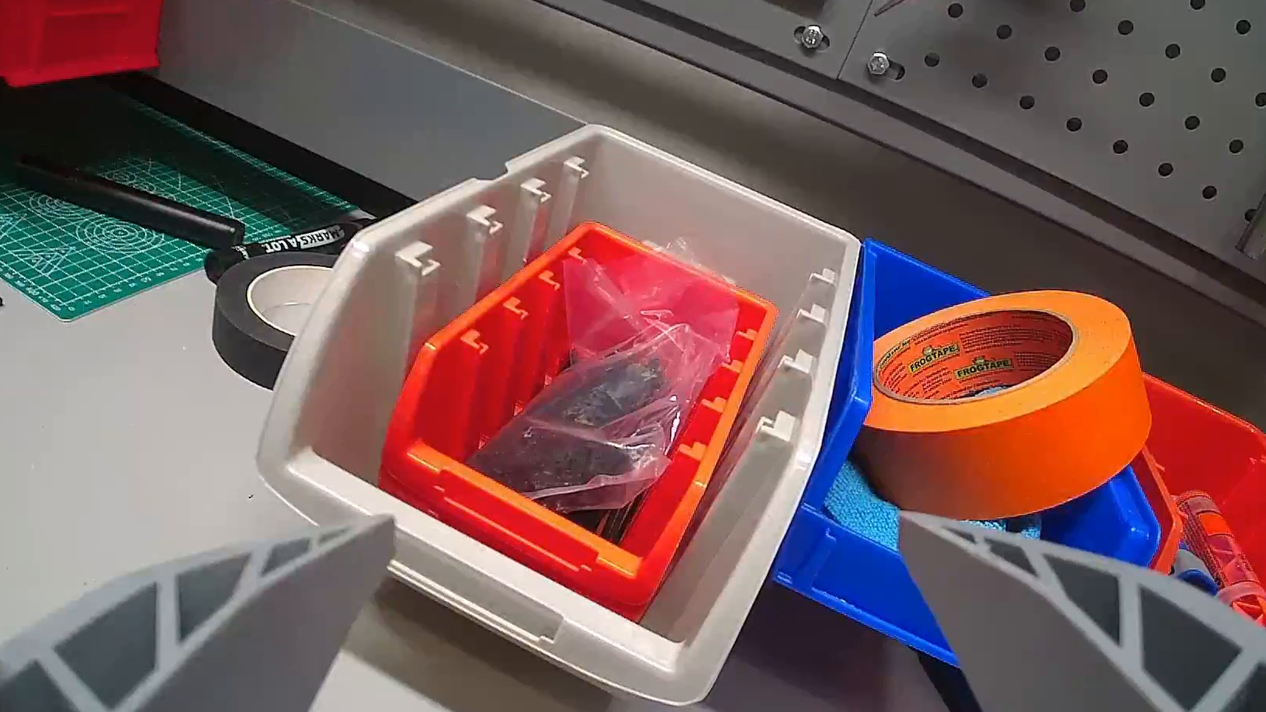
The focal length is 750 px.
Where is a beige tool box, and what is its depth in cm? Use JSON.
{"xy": [530, 616], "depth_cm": 21.2}
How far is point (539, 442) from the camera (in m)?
0.275
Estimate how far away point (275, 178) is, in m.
0.567
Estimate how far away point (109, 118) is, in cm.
55.2
